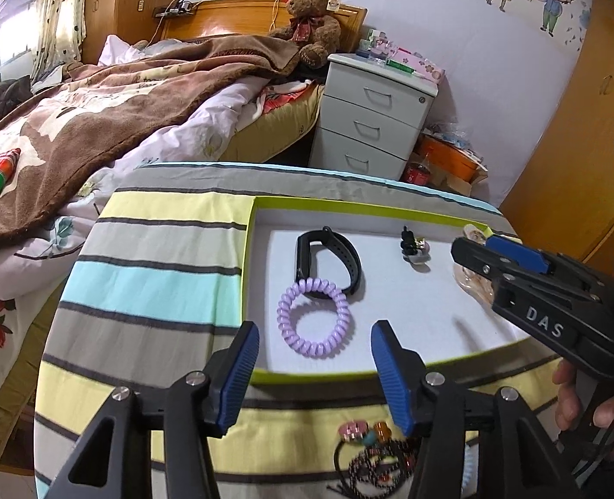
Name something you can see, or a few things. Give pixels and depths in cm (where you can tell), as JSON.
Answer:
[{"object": "striped counter", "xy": [153, 271], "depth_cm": 19.7}, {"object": "purple coil tie", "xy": [315, 317]}, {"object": "black band", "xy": [328, 260]}]

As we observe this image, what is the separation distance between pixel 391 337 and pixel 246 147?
0.725 meters

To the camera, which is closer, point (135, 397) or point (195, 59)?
point (135, 397)

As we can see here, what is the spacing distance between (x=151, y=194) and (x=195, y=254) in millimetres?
111

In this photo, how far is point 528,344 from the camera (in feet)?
0.681

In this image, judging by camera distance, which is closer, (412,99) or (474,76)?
(412,99)

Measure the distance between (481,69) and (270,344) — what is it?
56.76 inches

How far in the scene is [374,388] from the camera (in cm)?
16.6

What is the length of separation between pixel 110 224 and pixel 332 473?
29.2 centimetres

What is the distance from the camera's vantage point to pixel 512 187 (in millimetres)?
1130

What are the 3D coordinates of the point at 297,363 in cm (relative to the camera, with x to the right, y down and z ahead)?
(-0.7, 7.7, 16.9)

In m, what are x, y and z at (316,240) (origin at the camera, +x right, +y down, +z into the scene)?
(0.009, -0.008, 0.235)

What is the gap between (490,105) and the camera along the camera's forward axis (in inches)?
37.10

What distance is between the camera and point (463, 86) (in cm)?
95.4

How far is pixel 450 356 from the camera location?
189 mm

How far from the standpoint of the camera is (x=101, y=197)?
0.330 m

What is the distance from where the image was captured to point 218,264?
213 mm
